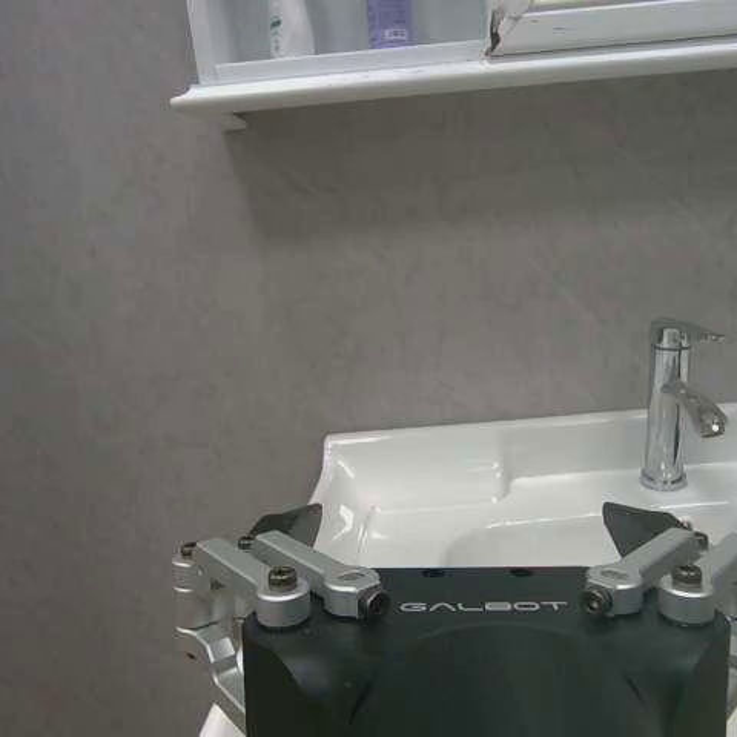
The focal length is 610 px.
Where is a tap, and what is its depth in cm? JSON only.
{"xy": [673, 398], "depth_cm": 64.8}
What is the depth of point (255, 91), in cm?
54.1
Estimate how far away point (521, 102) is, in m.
0.654
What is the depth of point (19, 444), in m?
0.764
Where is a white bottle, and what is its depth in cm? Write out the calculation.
Pixel: (292, 34)
Endpoints: (269, 29), (310, 27)
Size in the image = sqrt((310 - 269)**2 + (29 - 27)**2) = 41 px
Actual size ~ 4.0 cm
Depth = focal length * actual size / size in the image = 610 * 4.0 / 41 = 59.5 cm
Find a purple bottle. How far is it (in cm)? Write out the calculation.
Pixel: (387, 37)
Endpoints: (369, 24), (412, 22)
Size in the image = sqrt((412 - 369)**2 + (24 - 22)**2) = 43 px
Actual size ~ 4.1 cm
Depth = focal length * actual size / size in the image = 610 * 4.1 / 43 = 58.2 cm
